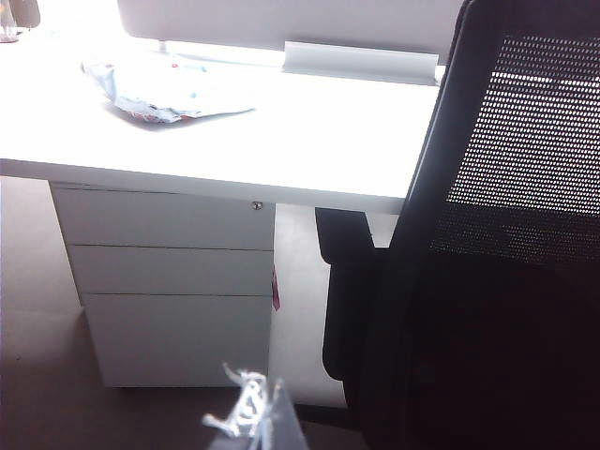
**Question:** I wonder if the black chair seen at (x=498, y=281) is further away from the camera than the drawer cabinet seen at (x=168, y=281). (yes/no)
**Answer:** no

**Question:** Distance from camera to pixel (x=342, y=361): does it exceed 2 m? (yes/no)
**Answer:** no

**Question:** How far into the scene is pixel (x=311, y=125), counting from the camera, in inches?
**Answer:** about 27.5 in

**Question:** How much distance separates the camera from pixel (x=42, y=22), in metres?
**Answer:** about 1.164 m

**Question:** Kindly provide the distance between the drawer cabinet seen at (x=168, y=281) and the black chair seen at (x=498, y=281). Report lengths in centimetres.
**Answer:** about 63.7 cm

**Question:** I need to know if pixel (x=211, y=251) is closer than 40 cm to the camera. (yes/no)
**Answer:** no

